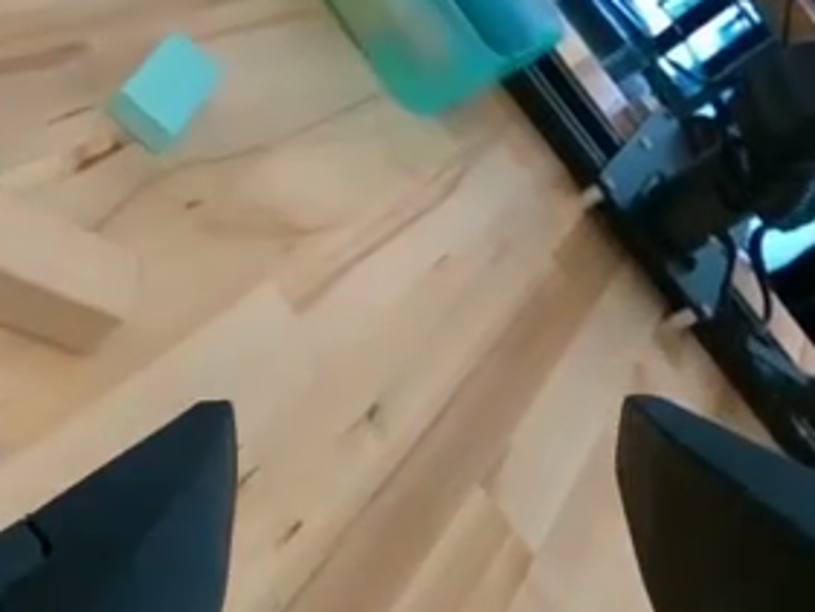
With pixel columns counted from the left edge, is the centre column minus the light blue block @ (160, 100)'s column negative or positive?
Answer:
positive
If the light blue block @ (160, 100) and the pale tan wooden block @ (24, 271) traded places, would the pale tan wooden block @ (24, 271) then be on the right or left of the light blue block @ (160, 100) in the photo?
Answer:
right
